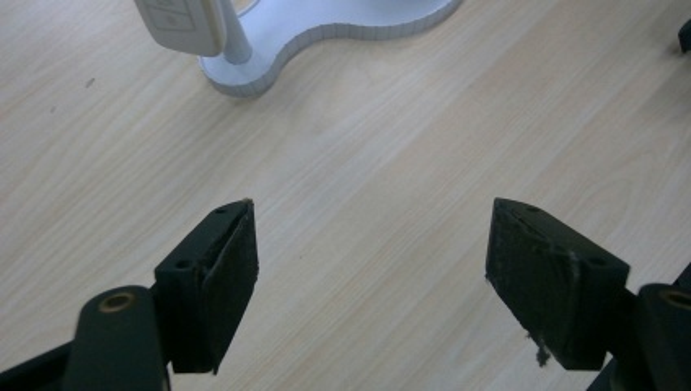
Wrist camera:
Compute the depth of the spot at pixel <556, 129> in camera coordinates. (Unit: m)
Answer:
0.257 meters
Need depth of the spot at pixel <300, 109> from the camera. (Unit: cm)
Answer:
26.1 centimeters
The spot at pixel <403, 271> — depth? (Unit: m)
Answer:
0.236 meters
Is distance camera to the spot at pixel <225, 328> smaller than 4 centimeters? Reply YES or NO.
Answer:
NO
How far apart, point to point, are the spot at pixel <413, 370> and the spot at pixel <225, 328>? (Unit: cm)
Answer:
18.0 centimeters
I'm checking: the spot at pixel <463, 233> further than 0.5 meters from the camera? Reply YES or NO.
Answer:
NO
